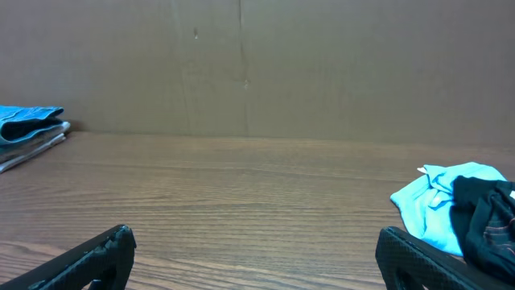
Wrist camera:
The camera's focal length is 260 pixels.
(1) What left-right shift would put the TCP in line with the light blue garment at (422, 200) (cm)?
Solution: 25.4 centimetres to the right
(2) How much does the wrist need to advance for the fingertips to be even with the light blue garment at (422, 200) (cm)?
Solution: approximately 25.4 centimetres
(3) Looking at this photo, what's the depth of the cloth at (484, 209) (cm)?
Solution: approximately 33.7 centimetres
